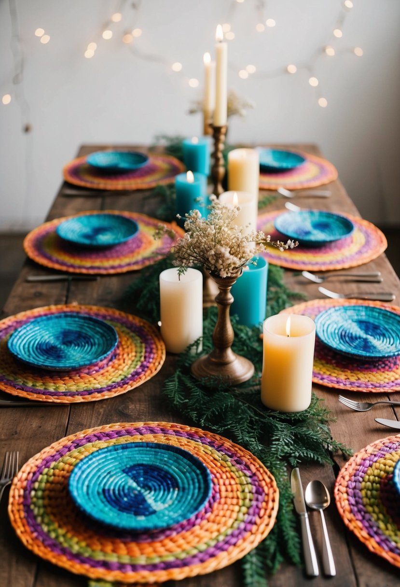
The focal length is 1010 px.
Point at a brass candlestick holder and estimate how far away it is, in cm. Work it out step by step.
Position in the image: (223, 344)
Edges: (223, 379), (225, 277)
Span in pixels = sqrt((225 - 223)^2 + (379 - 277)^2) = 102 px
Actual span ≈ 17.8 cm
Depth = focal length * actual span / span in pixels = 1010 * 17.8 / 102 = 176.3 cm
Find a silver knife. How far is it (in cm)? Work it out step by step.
Position in the image: (304, 524)
Edges: (294, 469), (313, 576)
Span in pixels = sqrt((313 - 294)^2 + (576 - 469)^2) = 109 px
Actual span ≈ 15.3 cm
Depth = focal length * actual span / span in pixels = 1010 * 15.3 / 109 = 141.8 cm
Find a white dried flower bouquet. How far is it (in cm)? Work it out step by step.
Position in the image: (220, 242)
Edges: (160, 227), (297, 244)
Span in pixels = sqrt((297 - 160)^2 + (244 - 227)^2) = 138 px
Actual span ≈ 22.5 cm
Depth = focal length * actual span / span in pixels = 1010 * 22.5 / 138 = 164.7 cm
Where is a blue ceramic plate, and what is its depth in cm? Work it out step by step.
Position in the image: (140, 485)
Edges: (68, 485), (210, 485)
Span in pixels = 210 - 68 = 142 px
Actual span ≈ 20.8 cm
Depth = focal length * actual span / span in pixels = 1010 * 20.8 / 142 = 147.9 cm
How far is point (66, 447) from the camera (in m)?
1.578
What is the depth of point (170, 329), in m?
1.880
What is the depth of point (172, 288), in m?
1.839
